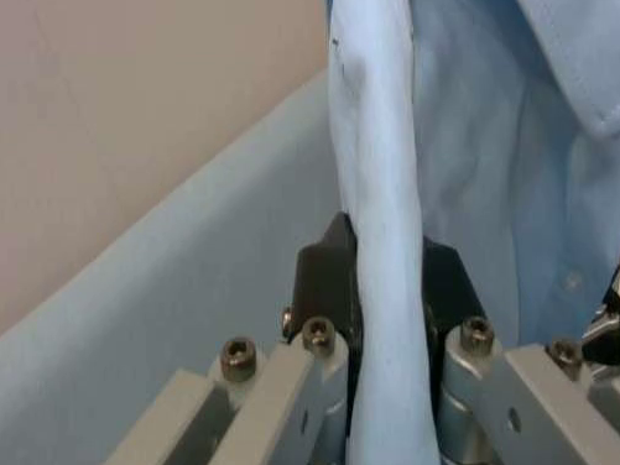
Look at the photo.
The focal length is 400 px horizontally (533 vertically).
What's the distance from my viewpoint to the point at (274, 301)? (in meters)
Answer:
0.708 meters
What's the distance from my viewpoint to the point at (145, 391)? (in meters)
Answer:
0.560 meters
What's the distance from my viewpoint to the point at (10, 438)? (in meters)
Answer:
0.470 meters
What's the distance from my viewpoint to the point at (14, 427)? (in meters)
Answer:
0.471 meters
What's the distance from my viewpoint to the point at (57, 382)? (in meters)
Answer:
0.495 meters
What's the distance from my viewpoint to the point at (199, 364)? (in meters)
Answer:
0.615 meters
